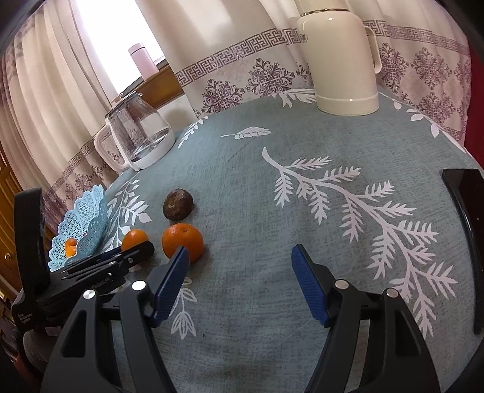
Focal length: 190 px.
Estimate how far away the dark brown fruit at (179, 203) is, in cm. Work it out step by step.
Physical size: about 4.0 cm
Edge pixels: (171, 219), (186, 190)
Size in pixels = sqrt((186 - 171)^2 + (219 - 190)^2) = 33 px
Distance from the camera = focal length * physical size / size in pixels = 190 * 4.0 / 33 = 23.0 cm
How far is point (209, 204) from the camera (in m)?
0.22
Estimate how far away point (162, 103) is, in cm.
56.4
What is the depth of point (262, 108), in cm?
37.8
